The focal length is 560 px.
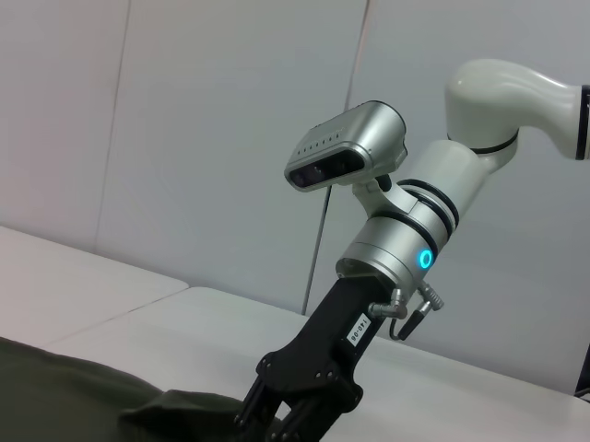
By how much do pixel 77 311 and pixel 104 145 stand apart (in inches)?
12.87

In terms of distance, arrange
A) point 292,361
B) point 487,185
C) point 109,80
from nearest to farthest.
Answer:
point 292,361 → point 487,185 → point 109,80

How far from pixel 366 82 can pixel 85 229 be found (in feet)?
1.71

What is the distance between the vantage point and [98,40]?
89.1 cm

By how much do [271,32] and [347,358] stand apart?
0.56m

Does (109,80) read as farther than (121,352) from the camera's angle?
Yes

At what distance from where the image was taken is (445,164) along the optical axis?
47.5 cm

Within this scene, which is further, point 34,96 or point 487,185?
point 34,96

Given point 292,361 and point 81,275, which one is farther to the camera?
point 81,275

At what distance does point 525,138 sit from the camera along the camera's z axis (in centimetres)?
73.1

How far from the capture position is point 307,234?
0.83 meters

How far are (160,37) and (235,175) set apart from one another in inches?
9.42

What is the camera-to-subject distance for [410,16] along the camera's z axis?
75.0 centimetres

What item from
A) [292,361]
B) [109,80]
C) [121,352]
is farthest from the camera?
[109,80]

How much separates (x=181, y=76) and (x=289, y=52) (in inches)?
6.83

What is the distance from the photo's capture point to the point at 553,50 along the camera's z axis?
27.81 inches

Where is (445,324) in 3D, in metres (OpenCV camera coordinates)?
(0.218, 0.140, 0.785)

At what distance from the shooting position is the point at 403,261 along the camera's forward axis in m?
0.42

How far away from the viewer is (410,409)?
0.59 metres

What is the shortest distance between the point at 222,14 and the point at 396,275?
56.8 cm

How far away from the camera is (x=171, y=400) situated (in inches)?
18.84

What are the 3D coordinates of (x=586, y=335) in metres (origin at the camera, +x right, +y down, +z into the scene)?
(0.386, 0.145, 0.736)

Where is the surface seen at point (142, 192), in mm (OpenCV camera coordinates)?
(-235, -51, 904)
